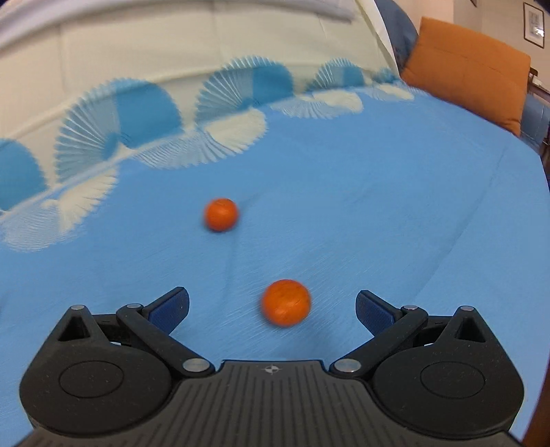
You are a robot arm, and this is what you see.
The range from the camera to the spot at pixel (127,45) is 33.2cm.
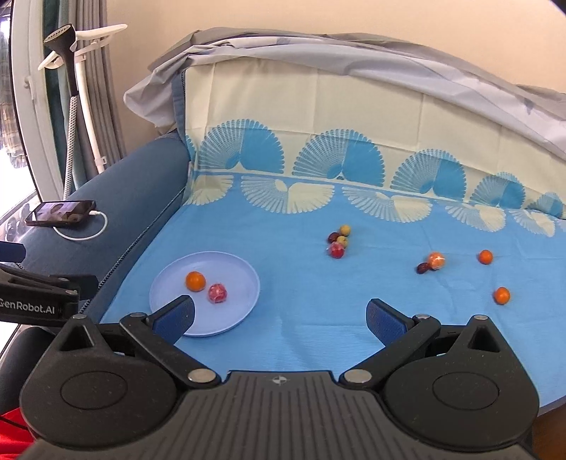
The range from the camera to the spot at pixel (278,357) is 36.4cm.
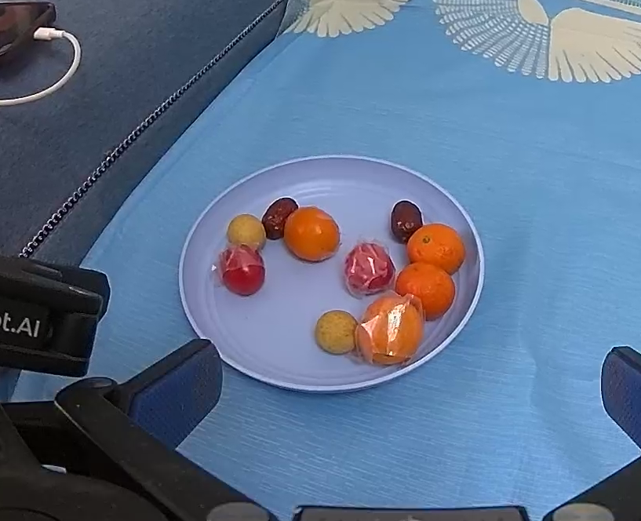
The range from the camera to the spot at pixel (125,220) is 43.7cm.
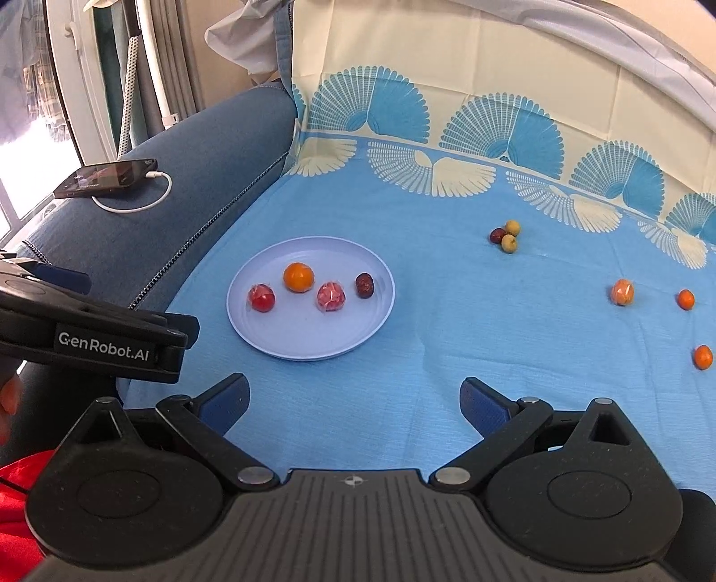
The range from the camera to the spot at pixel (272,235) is 50.5cm.
